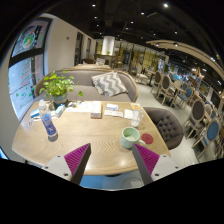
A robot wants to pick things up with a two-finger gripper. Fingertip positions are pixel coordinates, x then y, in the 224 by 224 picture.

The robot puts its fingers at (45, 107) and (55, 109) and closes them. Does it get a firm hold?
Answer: No

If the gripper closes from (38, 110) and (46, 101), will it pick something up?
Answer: Yes

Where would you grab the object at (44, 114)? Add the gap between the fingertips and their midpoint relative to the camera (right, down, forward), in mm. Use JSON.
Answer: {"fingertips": [[38, 110], [47, 102]], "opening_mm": 76, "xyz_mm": [-351, -28, 335]}

